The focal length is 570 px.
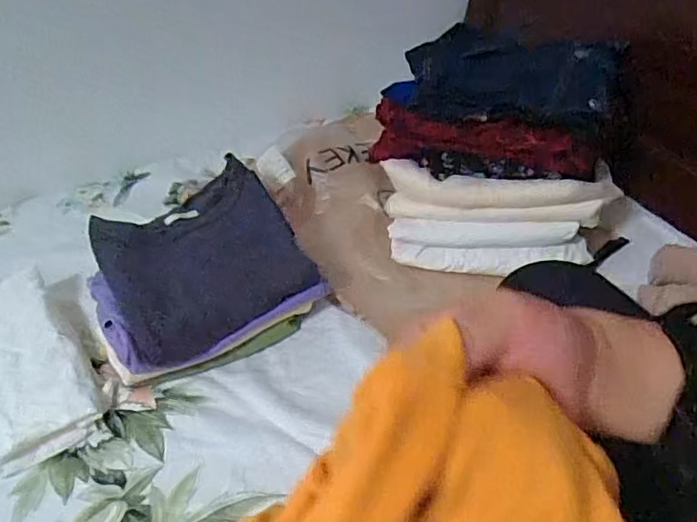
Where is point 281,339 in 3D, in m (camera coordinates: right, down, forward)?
(-0.076, 0.090, 0.652)

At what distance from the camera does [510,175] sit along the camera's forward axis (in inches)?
25.76

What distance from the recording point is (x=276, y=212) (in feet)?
2.251

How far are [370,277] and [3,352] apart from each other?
41.6cm

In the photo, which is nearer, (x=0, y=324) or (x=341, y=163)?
(x=0, y=324)

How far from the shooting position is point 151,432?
1.924ft

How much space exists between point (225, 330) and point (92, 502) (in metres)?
0.200

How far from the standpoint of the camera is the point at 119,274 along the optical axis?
62.3 centimetres

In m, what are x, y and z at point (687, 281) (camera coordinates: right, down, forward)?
(0.357, 0.022, 0.603)

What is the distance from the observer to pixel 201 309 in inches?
23.78

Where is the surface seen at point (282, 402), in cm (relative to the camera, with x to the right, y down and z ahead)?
(-6.9, 14.9, 59.9)

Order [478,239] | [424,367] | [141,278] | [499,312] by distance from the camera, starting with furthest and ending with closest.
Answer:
[478,239]
[141,278]
[499,312]
[424,367]

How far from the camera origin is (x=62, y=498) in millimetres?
540

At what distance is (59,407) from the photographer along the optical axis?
581 mm

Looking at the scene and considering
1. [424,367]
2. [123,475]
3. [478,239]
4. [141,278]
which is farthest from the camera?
[478,239]

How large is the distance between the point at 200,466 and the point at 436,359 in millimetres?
432

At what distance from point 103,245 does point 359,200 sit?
12.60 inches

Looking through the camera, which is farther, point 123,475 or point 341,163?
point 341,163

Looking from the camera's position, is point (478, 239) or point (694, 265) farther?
point (478, 239)

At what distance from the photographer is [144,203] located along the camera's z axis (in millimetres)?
878

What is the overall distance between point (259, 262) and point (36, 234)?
39.6 centimetres

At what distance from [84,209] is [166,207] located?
0.127 m

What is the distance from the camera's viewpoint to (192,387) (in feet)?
2.030
